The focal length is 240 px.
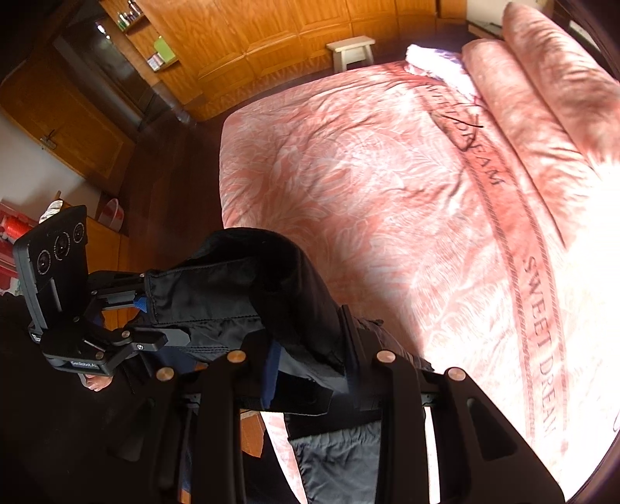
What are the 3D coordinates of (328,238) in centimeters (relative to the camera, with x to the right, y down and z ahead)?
(3.1, -2.9, 42.8)

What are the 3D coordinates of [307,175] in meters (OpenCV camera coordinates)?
(-0.008, -0.168, 0.485)

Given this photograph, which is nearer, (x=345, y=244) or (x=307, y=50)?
(x=345, y=244)

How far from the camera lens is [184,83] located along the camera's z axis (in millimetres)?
1275

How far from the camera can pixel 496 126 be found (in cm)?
40.8

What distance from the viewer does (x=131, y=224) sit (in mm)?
1362

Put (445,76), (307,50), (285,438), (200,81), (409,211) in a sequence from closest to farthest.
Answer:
(285,438)
(409,211)
(445,76)
(307,50)
(200,81)

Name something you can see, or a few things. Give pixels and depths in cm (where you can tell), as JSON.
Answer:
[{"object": "bed", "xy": [387, 194], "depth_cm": 42.7}, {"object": "pale stool", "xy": [350, 50]}, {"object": "pants", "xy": [248, 294]}, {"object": "pink pillows", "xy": [550, 77]}]

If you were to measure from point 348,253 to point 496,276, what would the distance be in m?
0.275

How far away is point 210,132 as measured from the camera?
148.4cm

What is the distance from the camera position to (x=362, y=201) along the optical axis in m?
0.434

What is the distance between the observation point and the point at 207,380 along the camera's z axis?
66mm

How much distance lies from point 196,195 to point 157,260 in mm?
449

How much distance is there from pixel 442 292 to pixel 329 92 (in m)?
0.616

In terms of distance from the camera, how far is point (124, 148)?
164.6 centimetres

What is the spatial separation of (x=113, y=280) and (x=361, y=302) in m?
0.343

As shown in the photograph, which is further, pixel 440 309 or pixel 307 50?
pixel 307 50

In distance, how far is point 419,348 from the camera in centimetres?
32.6
